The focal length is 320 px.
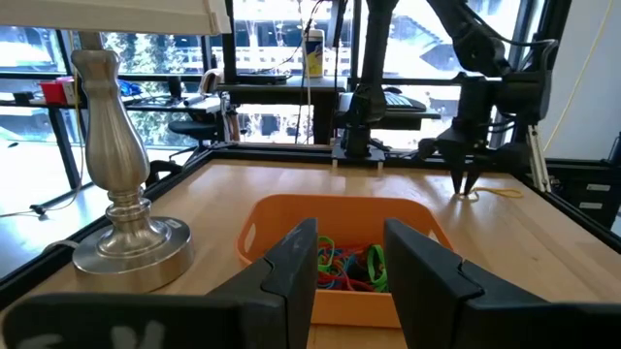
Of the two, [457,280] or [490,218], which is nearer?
[457,280]

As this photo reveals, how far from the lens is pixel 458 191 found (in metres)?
0.590

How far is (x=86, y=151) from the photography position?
313mm

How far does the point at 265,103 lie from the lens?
1.116 meters

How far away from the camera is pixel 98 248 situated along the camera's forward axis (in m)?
0.345

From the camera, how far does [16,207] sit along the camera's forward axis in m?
2.347

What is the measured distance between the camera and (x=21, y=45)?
9.056 ft

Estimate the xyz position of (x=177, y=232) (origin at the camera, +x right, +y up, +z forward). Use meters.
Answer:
(-0.169, -0.067, 0.388)

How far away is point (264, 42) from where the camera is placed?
2.602 meters

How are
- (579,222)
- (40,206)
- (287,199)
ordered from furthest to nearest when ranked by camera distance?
(40,206) → (579,222) → (287,199)

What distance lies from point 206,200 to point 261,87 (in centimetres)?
62.7

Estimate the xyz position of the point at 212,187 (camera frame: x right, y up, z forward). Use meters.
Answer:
(-0.196, -0.019, 0.613)

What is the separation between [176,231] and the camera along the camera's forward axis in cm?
39.0

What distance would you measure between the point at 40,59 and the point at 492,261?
3.823m

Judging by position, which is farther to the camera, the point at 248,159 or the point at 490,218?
the point at 248,159

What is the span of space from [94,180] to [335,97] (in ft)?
2.785

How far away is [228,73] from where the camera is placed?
110.5 centimetres

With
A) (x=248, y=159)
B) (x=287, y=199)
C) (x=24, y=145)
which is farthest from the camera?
(x=24, y=145)

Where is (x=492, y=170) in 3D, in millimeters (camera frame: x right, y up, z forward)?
(414, 18, 722)

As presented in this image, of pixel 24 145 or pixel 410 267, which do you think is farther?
pixel 24 145

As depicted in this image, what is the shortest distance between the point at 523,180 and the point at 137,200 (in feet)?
2.344

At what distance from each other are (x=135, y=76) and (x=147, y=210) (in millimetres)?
2621

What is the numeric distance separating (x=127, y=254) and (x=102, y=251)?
0.102 feet
